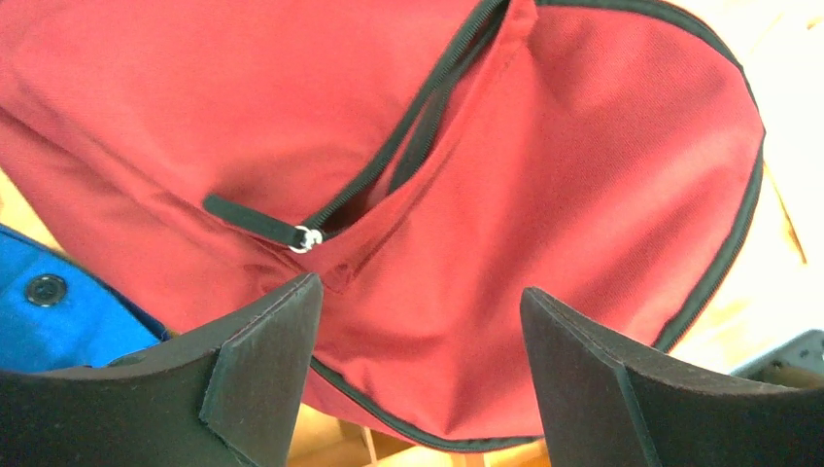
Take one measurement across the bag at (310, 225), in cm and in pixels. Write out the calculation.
Real span: about 36.2 cm
Edges: (49, 225), (747, 225)
Span in pixels = 747 - 49 = 698 px
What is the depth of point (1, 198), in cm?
25.8
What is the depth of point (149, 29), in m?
0.199
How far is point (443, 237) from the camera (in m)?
0.243
